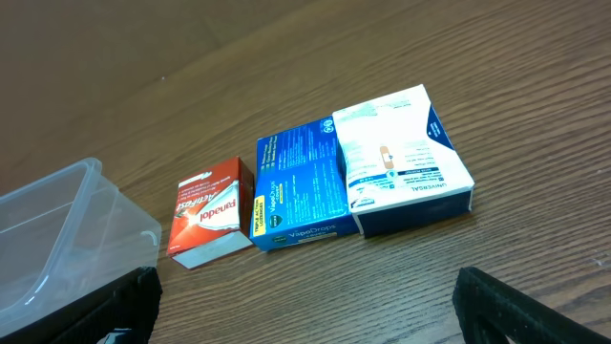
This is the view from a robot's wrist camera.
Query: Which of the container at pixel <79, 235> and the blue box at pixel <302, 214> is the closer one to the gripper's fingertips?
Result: The blue box
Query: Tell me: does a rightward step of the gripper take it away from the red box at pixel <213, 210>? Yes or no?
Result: Yes
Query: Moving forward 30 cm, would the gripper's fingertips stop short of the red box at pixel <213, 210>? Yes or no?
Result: No
